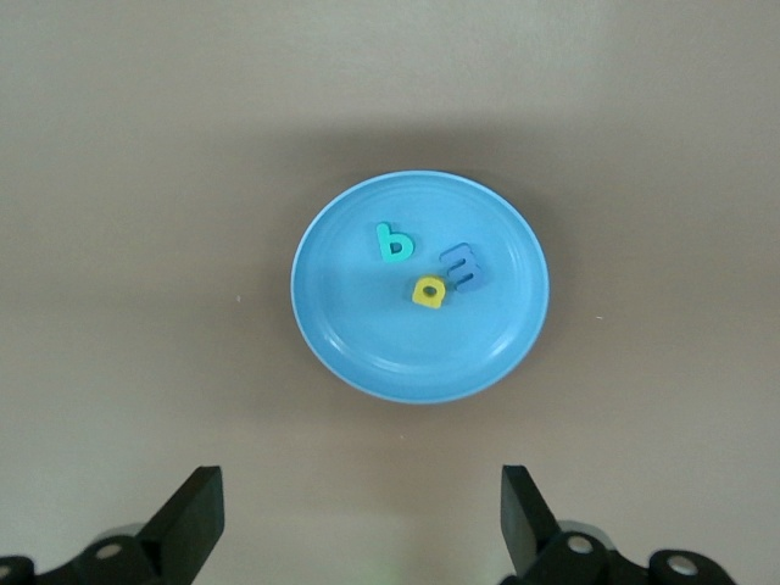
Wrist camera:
How much left-right adjustment before the fingers are lined up with the blue plate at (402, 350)? A rough figure will do. Right 0.02 m.
How far must the jaws travel forward to reach the level of the blue plate? A rough figure will do. 0.24 m.
